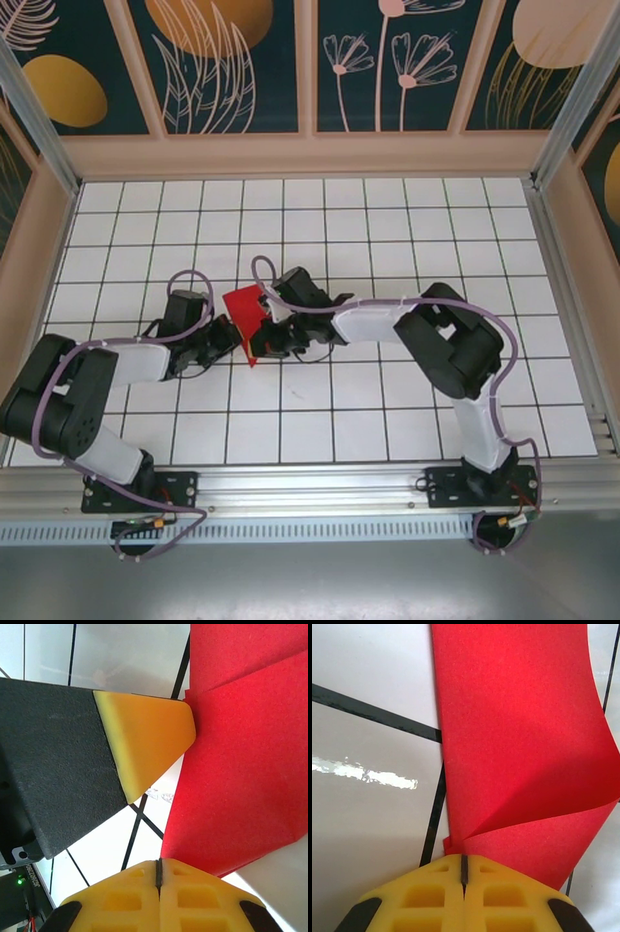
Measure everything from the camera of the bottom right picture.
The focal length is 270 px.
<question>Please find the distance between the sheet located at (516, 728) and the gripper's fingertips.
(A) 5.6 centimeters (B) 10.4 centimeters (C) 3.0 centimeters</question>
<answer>A</answer>
